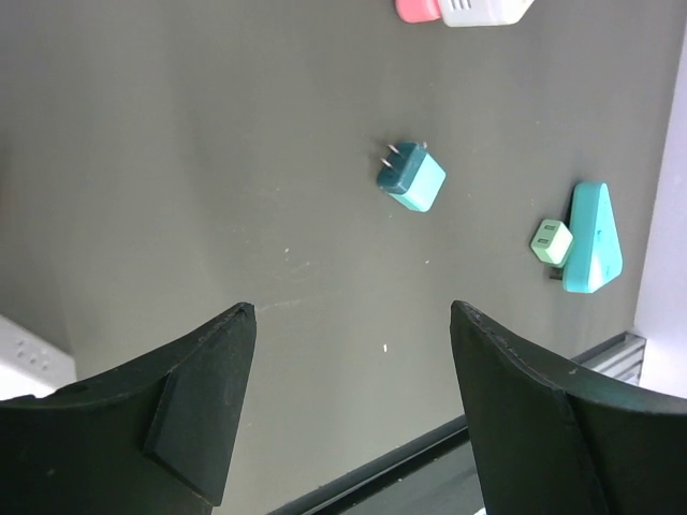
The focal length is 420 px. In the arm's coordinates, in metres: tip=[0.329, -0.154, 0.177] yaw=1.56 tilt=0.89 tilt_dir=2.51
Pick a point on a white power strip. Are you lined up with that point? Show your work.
White power strip: pixel (34, 369)
Where the gripper would land if it went straight down: (213, 251)
Offset right in the picture ≈ -0.101 m
Offset up in the picture ≈ -0.040 m
Picture right, in the arm's axes = (cos(yaw), sin(yaw)) = (cos(1.56), sin(1.56)) = (0.011, 1.000)
Picture up, in the arm's axes = (-sin(yaw), cos(yaw)) = (-1.000, 0.011)
Move = offset right · picture right + offset up · picture up = -0.101 · (0.011, 1.000) + (-0.040) · (-1.000, 0.011) = (0.039, -0.101) m
New position = tip + move = (0.329, -0.154) + (0.039, -0.101) = (0.368, -0.255) m
Length of the move = √(0.039² + (-0.101)²) = 0.108 m
Lined up (within 0.02 m)? 0.108 ≥ 0.02, so no
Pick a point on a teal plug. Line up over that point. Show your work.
Teal plug: pixel (411, 176)
Where the gripper would land if it went straight down: (213, 251)
Offset right in the picture ≈ 0.150 m
Offset up in the picture ≈ 0.048 m
Picture right, in the arm's axes = (cos(yaw), sin(yaw)) = (cos(1.56), sin(1.56)) = (0.011, 1.000)
Picture up, in the arm's axes = (-sin(yaw), cos(yaw)) = (-1.000, 0.011)
Move = offset right · picture right + offset up · picture up = 0.150 · (0.011, 1.000) + 0.048 · (-1.000, 0.011) = (-0.046, 0.151) m
New position = tip + move = (0.329, -0.154) + (-0.046, 0.151) = (0.283, -0.003) m
Length of the move = √((-0.046)² + 0.151²) = 0.158 m
Lined up before the move (within 0.02 m)? 0.158 ≥ 0.02, so no
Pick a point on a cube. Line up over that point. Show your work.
Cube: pixel (552, 241)
Where the gripper would land if it went straight down: (213, 251)
Offset right in the picture ≈ 0.372 m
Offset up in the picture ≈ -0.025 m, after correcting for the viewing angle (in raw pixels, the point is above the landing spot)
Picture right, in the arm's axes = (cos(yaw), sin(yaw)) = (cos(1.56), sin(1.56)) = (0.011, 1.000)
Picture up, in the arm's axes = (-sin(yaw), cos(yaw)) = (-1.000, 0.011)
Move = offset right · picture right + offset up · picture up = 0.372 · (0.011, 1.000) + (-0.025) · (-1.000, 0.011) = (0.029, 0.372) m
New position = tip + move = (0.329, -0.154) + (0.029, 0.372) = (0.358, 0.218) m
Length of the move = √(0.029² + 0.372²) = 0.373 m
Lined up before the move (within 0.02 m)? 0.373 ≥ 0.02, so no
